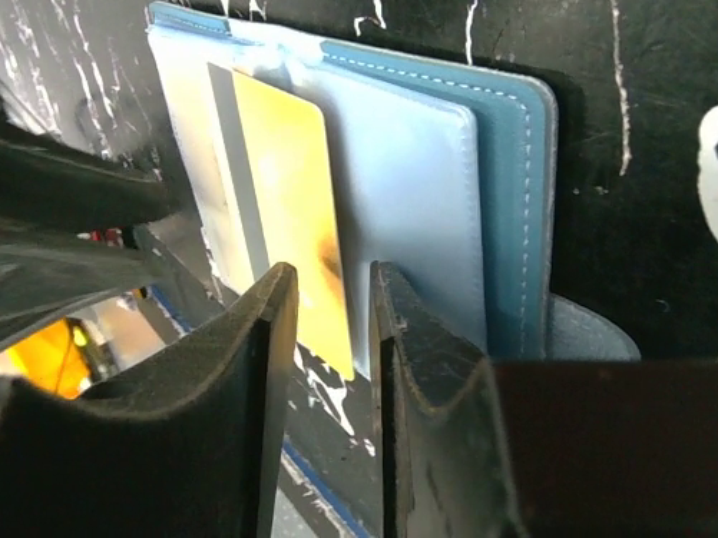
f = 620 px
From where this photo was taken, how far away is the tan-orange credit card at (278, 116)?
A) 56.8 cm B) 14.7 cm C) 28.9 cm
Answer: B
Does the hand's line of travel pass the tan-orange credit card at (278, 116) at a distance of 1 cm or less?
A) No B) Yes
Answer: A
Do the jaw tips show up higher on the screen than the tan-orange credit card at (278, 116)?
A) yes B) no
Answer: B
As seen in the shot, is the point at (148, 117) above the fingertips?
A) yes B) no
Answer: A
